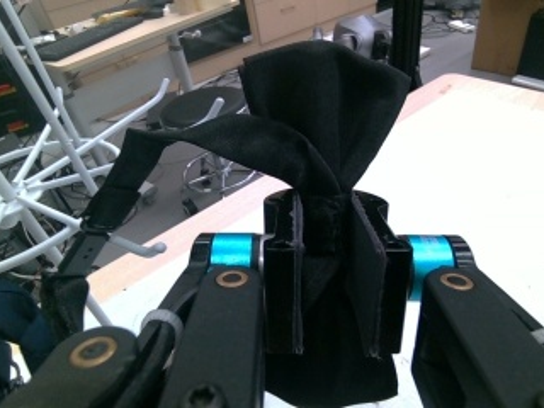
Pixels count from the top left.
Please verify whether the lens is less than 0.05 m from the strap at [233, 138]. Answer yes or no. Answer: No
For the spot at pixel [269, 102] and the spot at pixel [407, 266], whose distance to the camera is larger? Answer in a sentence. Answer: The spot at pixel [269, 102] is deeper.
distance camera the spot at pixel [432, 385]
Report lengths in metres. Answer in a sentence. Answer: I'd estimate 0.069 m.
Which has the larger depth value, the spot at pixel [259, 211] or the spot at pixel [288, 296]? Answer in a sentence. Answer: My answer is the spot at pixel [259, 211].
What distance separates the spot at pixel [493, 257] from the camera? Report lengths in metres. Answer in a sentence. Answer: The depth is 0.349 m.
Compute the depth of the spot at pixel [339, 128] in camera coordinates. Report lengths in metres. Tell me briefly. Answer: 0.099 m or so.
Distance, the spot at pixel [288, 296] to the spot at pixel [259, 211]? Report lengths in metres. Tell me briefly. Answer: roughly 0.383 m
